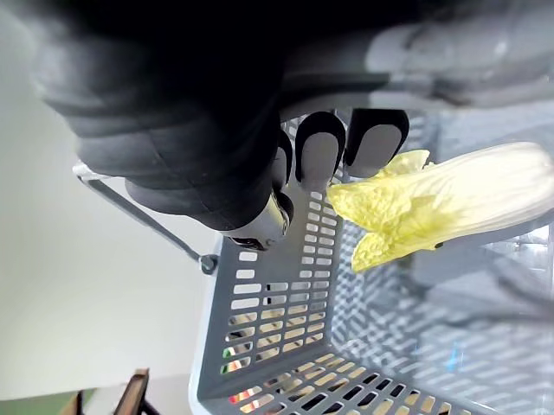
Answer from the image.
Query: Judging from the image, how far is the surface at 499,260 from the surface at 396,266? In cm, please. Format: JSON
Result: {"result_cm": 9.2}
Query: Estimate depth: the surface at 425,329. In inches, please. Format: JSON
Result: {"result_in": 10.6}
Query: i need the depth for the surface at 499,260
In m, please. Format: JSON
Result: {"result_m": 0.236}
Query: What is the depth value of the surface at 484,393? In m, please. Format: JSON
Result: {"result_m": 0.230}
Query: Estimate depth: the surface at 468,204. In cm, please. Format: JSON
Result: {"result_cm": 22.1}
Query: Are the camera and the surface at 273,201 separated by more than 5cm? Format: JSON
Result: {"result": true}
